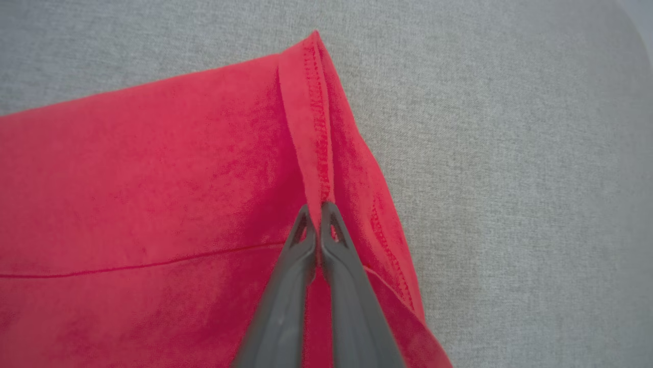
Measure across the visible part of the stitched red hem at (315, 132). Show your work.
Actual size ≈ 1.8 cm
Endpoints: (291, 136), (330, 130)
Apparent size = sqrt((330 - 291)^2 + (136 - 130)^2) = 39 px
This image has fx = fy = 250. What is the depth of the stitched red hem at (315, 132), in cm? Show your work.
Depth = focal length * actual size / apparent size = 250 * 1.8 / 39 = 11.5 cm
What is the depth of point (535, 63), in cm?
16.7
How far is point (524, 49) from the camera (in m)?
0.17
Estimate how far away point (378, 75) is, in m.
0.14
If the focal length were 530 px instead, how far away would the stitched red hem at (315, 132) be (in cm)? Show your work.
Depth = focal length * actual size / apparent size = 530 * 1.8 / 39 = 24.5 cm
